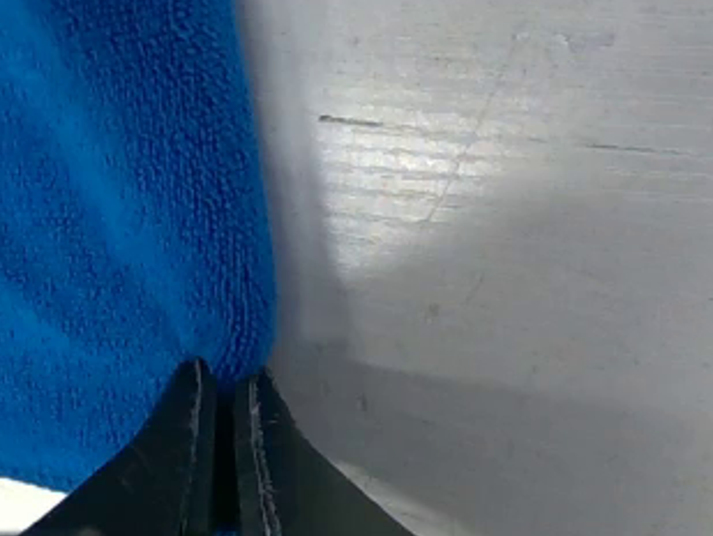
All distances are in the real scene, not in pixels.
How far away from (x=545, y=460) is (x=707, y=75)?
57 mm

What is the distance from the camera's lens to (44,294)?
151 millimetres

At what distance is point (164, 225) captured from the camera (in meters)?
0.133

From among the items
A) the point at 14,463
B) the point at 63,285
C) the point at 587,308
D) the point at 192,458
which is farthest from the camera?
the point at 14,463

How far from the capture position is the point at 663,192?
0.115 meters

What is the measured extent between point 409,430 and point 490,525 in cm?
1.9

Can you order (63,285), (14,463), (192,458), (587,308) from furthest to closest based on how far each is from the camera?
(14,463), (63,285), (587,308), (192,458)

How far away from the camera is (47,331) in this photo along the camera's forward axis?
15.5cm

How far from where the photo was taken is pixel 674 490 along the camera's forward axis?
127 millimetres

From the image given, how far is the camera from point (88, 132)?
0.443 feet

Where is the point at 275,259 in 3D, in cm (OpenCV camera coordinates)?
(-1.3, -0.1, 14.2)

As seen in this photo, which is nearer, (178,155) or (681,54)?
(681,54)

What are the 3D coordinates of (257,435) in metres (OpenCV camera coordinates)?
(-0.012, 0.020, 0.109)

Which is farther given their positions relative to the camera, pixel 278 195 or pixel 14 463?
pixel 14 463

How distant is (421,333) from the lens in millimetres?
136

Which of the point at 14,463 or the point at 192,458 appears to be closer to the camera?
the point at 192,458

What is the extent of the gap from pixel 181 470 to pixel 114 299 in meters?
0.057

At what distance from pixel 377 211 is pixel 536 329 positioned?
1.07 inches

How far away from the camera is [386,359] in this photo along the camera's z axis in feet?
0.457

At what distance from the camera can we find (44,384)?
162 millimetres

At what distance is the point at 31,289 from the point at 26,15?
0.155ft

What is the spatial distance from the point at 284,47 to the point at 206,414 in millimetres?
53

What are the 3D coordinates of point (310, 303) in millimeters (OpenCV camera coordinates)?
(-8, 6, 142)
